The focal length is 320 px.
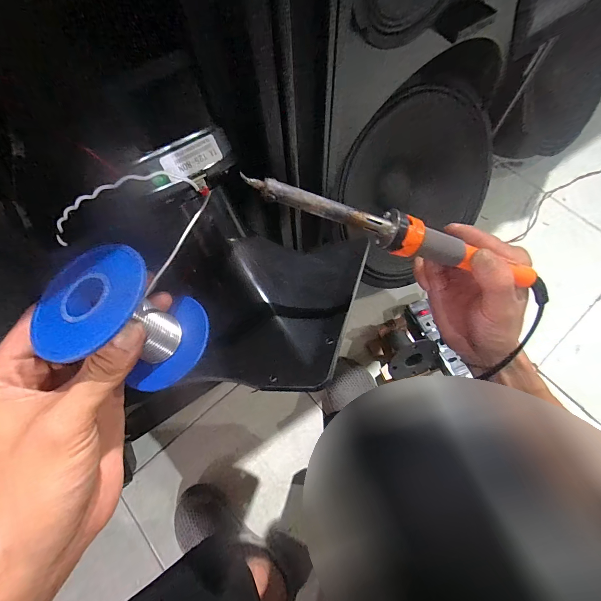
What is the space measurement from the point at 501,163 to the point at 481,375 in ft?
2.625

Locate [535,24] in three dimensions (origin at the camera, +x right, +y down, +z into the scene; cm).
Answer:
(31.1, -36.6, 42.7)

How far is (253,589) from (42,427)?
0.480m

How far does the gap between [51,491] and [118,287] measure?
9.5 cm

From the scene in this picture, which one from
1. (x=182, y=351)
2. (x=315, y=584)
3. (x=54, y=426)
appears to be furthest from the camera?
(x=315, y=584)

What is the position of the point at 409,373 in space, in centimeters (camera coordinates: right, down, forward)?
(21.7, 14.5, 64.2)

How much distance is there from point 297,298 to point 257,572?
1.584 feet

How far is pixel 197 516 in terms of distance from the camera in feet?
1.886

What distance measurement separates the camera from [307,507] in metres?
0.610

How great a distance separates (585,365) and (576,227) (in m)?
0.468

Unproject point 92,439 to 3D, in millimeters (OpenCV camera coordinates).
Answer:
(-101, 67, 157)

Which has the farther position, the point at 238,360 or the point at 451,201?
the point at 451,201

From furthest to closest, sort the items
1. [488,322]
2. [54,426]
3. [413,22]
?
1. [413,22]
2. [488,322]
3. [54,426]

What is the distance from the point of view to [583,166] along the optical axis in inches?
34.30

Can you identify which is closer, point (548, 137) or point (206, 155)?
point (206, 155)

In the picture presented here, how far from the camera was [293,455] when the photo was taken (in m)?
0.649

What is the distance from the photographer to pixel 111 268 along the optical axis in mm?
164

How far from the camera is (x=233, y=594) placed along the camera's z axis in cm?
41.8

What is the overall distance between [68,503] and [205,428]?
21.58 inches

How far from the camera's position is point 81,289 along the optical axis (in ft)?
0.537

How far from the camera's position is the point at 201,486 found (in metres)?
0.596

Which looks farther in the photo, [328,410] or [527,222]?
[527,222]

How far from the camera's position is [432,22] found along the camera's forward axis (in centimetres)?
33.7
